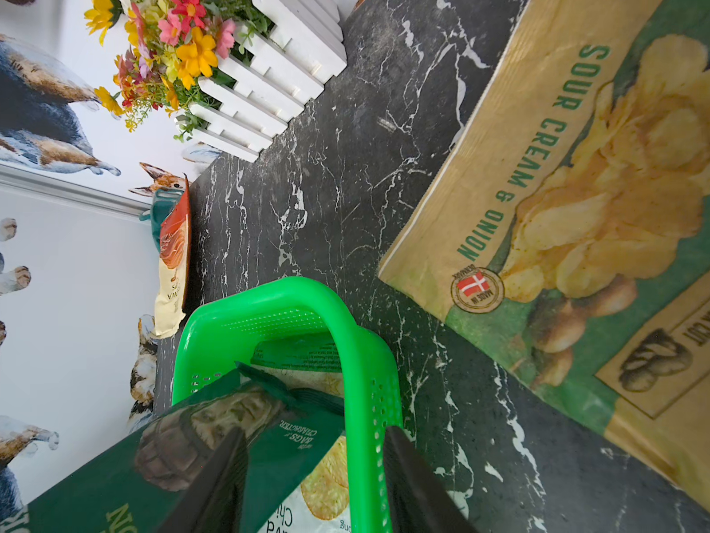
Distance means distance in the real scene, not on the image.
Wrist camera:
The distance of the point at column 342, row 55 from the point at column 366, row 389 is about 339 millimeters.
From where the picture was taken, the point at column 619, row 432 is about 133 millimeters away.
Measured from the camera, the farther of the point at column 342, row 55 and the point at column 57, row 461 is the point at column 57, row 461.
The camera depth at the point at column 59, row 165 is 565 millimeters.
The estimated depth of the point at column 498, row 379 from the camera is 208 millimeters.
The point at column 366, row 389 sits 161 millimeters from the camera.
